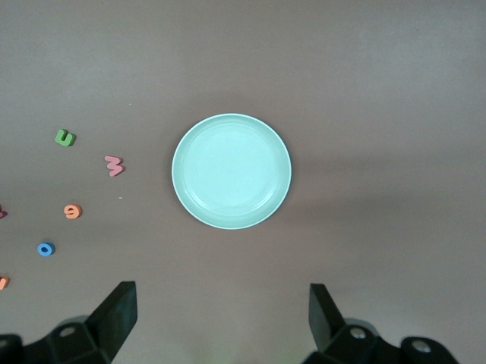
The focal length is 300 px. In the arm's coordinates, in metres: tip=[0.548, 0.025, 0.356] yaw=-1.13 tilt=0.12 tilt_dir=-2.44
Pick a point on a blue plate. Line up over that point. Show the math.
Blue plate: pixel (231, 170)
Spot straight below the gripper: (229, 170)
Gap right in the image: about 0.004 m
Gap up in the image: about -0.001 m
Image right, in the arm's axes = (cos(yaw), sin(yaw)) = (cos(-1.13), sin(-1.13)) = (0.427, -0.904)
Image up, in the arm's axes = (-sin(yaw), cos(yaw)) = (0.904, 0.427)
Move = gap right * image right + gap up * image up = 0.004 * (0.427, -0.904) + (-0.001) * (0.904, 0.427) = (0.001, -0.004) m
Target = tip + move = (0.548, 0.025) + (0.001, -0.004) = (0.549, 0.021) m
Distance to move = sqrt(0.001^2 + (-0.004)^2) = 0.004 m
Lined up before the move (within 0.02 m)? 0.004 < 0.02, so yes
